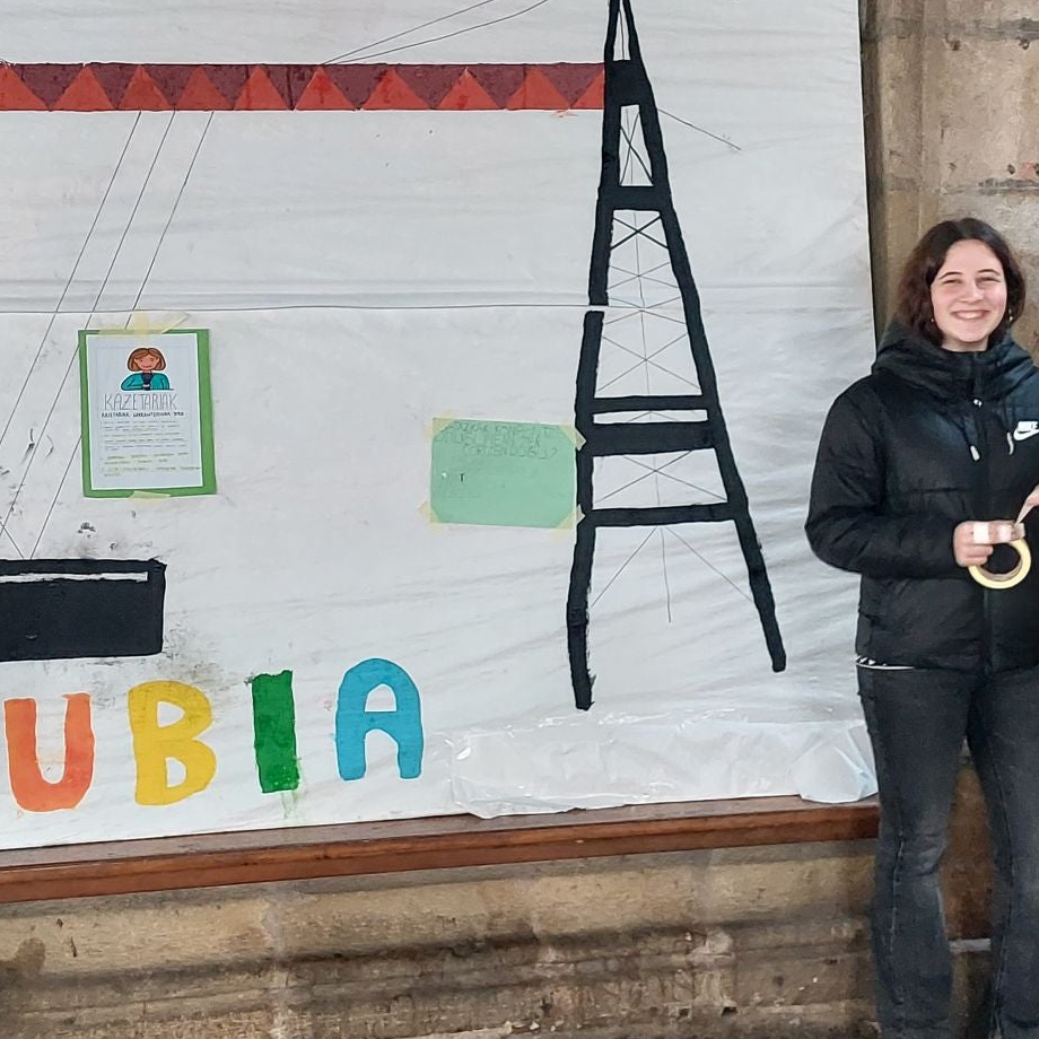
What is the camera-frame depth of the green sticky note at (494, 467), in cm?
411.3
